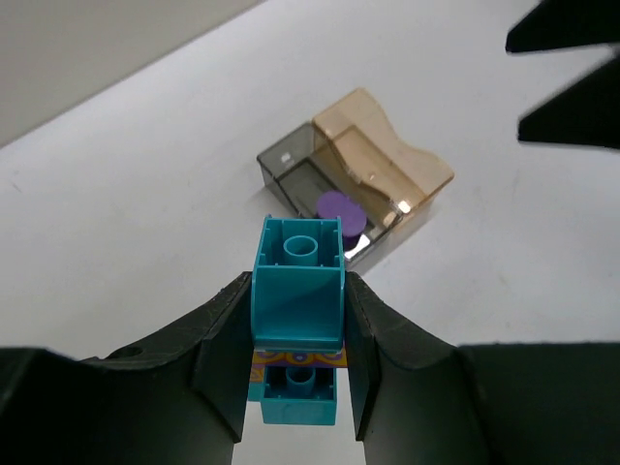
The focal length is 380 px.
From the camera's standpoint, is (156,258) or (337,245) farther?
(156,258)

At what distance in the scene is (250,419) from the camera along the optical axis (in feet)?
1.27

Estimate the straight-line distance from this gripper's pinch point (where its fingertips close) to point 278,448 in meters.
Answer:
0.30

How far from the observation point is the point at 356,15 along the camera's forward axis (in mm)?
589

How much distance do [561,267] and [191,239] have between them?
44.8cm

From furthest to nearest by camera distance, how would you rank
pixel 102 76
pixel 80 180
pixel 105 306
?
pixel 102 76 > pixel 80 180 > pixel 105 306

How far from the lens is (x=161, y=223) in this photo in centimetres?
46.0

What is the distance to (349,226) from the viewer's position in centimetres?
42.7

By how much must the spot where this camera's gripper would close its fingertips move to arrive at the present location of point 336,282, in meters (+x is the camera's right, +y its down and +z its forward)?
(0.014, -0.001, -0.016)

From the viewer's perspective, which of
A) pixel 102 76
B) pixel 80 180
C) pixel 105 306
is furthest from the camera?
pixel 102 76

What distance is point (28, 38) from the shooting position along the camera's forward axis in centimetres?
41.8

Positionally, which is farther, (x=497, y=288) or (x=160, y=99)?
(x=160, y=99)

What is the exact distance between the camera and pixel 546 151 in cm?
51.2

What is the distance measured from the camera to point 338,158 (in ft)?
1.44

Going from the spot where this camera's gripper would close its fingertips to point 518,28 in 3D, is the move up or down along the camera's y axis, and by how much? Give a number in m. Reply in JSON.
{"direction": "up", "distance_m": 0.129}

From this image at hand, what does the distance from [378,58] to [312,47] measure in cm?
9.9

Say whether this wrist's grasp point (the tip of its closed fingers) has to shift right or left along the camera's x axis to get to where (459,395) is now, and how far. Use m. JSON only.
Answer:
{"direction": "right", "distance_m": 0.020}

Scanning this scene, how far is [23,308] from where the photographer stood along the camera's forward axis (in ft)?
1.38

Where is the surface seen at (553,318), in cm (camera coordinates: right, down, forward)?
(27.8, 9.3, 43.4)

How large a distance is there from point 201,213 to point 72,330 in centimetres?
19.2

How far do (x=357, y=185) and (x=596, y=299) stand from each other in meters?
0.31

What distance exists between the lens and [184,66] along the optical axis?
54.4cm

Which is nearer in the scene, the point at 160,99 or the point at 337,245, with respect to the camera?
the point at 337,245

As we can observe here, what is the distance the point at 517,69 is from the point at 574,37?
0.43 meters

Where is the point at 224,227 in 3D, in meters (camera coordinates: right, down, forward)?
(-0.108, -0.013, 0.460)

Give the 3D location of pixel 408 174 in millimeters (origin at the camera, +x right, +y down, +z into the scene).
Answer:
(111, -73, 440)

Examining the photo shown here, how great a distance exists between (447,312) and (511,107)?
0.32 metres
